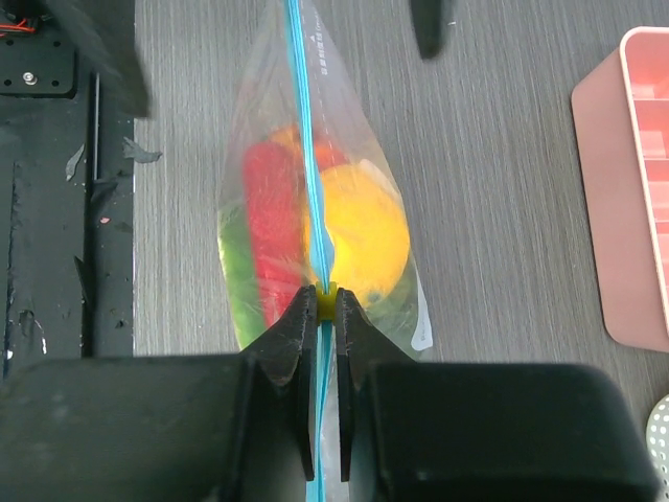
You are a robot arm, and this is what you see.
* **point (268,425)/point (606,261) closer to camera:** point (268,425)
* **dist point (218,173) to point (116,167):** 0.097 m
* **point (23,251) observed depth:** 0.356 m
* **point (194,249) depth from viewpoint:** 0.377 m
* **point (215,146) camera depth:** 0.395 m
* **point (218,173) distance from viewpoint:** 0.391 m
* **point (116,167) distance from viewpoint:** 0.387 m
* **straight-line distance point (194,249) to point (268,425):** 0.351 m
